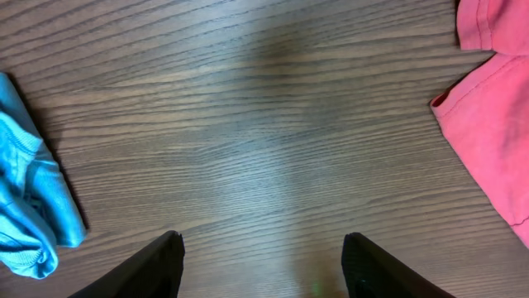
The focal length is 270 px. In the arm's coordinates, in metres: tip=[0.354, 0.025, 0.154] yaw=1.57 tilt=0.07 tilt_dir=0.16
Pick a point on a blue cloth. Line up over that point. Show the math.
Blue cloth: at (41, 222)
Going straight down, the gripper lands at: (261, 100)
Offset right in the picture ≈ -0.219 m
Offset up in the picture ≈ -0.118 m
Picture right, in the arm's axes = (cos(yaw), sin(yaw)) = (cos(1.57), sin(1.57)) = (0.001, 1.000)
Picture up, in the arm's axes = (-sin(yaw), cos(yaw)) = (-1.000, 0.001)
Move = offset right * picture right + offset up * picture up = -0.219 * (0.001, 1.000) + (-0.118) * (-1.000, 0.001) = (0.118, -0.219) m
New position = tip + move = (0.354, 0.025) + (0.118, -0.219) = (0.472, -0.194) m
Distance to move = sqrt(0.118^2 + (-0.219)^2) = 0.249 m
Lined up before the move (within 0.02 m)? 0.249 >= 0.02, so no
